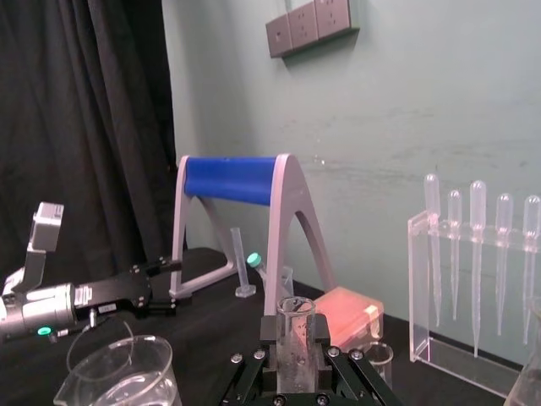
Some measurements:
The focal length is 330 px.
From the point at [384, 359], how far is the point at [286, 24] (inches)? Close to 30.0 inches.
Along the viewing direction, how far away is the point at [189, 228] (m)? Roughly 1.527 metres from the viewpoint.
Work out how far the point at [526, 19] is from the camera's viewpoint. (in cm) It's roughly 51.1 centimetres from the lens.
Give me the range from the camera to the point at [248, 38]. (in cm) It's roughly 98.1 centimetres from the lens.
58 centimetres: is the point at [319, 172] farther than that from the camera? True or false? True
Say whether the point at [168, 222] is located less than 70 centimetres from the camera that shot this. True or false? False
